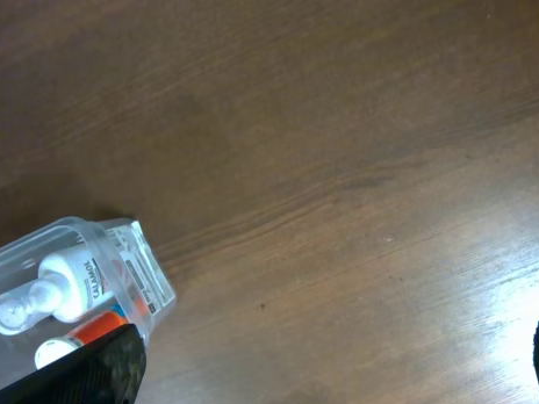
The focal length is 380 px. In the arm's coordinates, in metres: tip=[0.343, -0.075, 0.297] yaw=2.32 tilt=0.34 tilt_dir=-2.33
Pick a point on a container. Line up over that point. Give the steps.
Container: pixel (78, 249)
Going straight down, the gripper lands at: (332, 214)
Offset right in the picture ≈ -0.222 m
Offset up in the picture ≈ -0.024 m
Picture right, in the arm's axes = (cos(yaw), sin(yaw)) = (cos(2.32), sin(2.32)) = (-0.681, 0.732)
Picture up, in the arm's axes = (-sin(yaw), cos(yaw)) = (-0.732, -0.681)
Move = offset right × picture right + offset up × picture up = -0.222 × (-0.681, 0.732) + (-0.024) × (-0.732, -0.681) = (0.169, -0.146) m
Target = tip + move = (0.343, -0.075) + (0.169, -0.146) = (0.512, -0.221) m
Length of the move = √(0.169² + (-0.146)²) = 0.223 m
Lined up to begin with (within 0.02 m)? 0.223 ≥ 0.02, so no
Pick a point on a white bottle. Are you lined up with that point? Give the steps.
White bottle: pixel (67, 290)
Going straight down, the gripper lands at: (332, 214)
Offset right in the picture ≈ -0.217 m
Offset up in the picture ≈ -0.055 m
Picture right, in the arm's axes = (cos(yaw), sin(yaw)) = (cos(2.32), sin(2.32)) = (-0.681, 0.732)
Picture up, in the arm's axes = (-sin(yaw), cos(yaw)) = (-0.732, -0.681)
Move = offset right × picture right + offset up × picture up = -0.217 × (-0.681, 0.732) + (-0.055) × (-0.732, -0.681) = (0.188, -0.121) m
Target = tip + move = (0.343, -0.075) + (0.188, -0.121) = (0.531, -0.196) m
Length of the move = √(0.188² + (-0.121)²) = 0.224 m
Lined up (within 0.02 m)? 0.224 ≥ 0.02, so no
